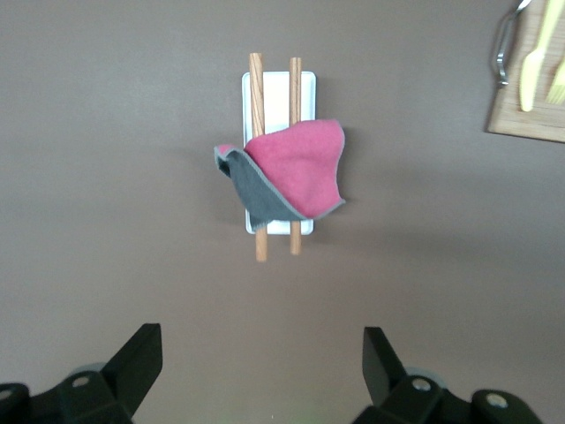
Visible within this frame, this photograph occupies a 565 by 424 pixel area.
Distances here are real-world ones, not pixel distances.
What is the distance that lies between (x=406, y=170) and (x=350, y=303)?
235 millimetres

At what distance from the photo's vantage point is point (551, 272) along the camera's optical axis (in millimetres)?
547

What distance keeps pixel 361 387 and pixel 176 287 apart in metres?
0.37

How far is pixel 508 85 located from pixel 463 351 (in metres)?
0.43

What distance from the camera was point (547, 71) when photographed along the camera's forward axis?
46.3cm

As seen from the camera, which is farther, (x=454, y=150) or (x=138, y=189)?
(x=138, y=189)

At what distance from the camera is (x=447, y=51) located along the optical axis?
47.9 cm

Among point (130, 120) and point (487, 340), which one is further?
point (487, 340)

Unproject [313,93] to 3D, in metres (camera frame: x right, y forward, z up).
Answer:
(0.041, 0.491, 0.176)

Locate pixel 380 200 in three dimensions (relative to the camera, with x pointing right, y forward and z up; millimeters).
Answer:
(149, 533, 23)

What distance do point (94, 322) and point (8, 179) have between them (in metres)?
0.28

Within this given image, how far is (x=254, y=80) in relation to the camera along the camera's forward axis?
1.256 feet

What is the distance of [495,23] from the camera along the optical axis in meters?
0.47

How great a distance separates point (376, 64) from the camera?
48.7cm

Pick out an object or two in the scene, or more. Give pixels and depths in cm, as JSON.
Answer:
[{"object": "cloth", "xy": [300, 168], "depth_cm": 42.0}]

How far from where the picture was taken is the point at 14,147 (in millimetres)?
535

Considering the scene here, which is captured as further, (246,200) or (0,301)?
(0,301)

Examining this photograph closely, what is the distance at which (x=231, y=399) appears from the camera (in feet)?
2.07
